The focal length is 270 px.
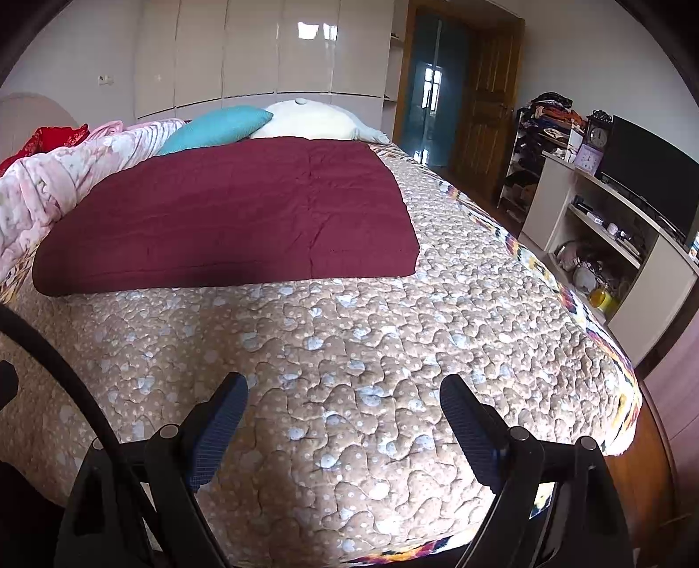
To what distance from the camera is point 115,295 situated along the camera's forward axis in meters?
0.238

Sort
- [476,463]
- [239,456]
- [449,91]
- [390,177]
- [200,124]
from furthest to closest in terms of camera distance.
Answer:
[449,91], [200,124], [390,177], [239,456], [476,463]

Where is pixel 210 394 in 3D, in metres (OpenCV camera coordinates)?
(-0.100, 0.079, 0.167)

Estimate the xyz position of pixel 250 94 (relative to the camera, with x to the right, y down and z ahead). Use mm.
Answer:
(-749, -1491, 1646)

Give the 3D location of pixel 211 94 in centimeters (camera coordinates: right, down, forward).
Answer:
(-105.1, -150.3, 154.3)

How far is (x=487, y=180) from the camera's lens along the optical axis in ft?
7.719

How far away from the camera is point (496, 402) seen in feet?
0.590

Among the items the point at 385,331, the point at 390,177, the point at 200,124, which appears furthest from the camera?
the point at 200,124

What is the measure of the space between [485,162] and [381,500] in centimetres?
295.4

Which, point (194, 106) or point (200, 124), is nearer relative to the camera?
point (200, 124)

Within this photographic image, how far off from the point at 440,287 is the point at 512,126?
2524 mm

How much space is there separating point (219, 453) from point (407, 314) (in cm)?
20.8

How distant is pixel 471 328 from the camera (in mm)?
237

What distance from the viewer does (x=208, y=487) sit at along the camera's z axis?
11.6 centimetres

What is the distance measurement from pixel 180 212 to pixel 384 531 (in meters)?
0.361

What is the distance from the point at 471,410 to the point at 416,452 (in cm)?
10.4

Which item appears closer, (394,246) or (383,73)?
(394,246)

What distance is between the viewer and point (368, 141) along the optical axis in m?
0.990

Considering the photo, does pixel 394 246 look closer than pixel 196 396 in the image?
No

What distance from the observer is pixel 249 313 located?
237 millimetres

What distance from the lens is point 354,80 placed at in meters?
1.754

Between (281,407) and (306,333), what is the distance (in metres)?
0.071

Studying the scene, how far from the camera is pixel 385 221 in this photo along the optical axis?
1.007 feet
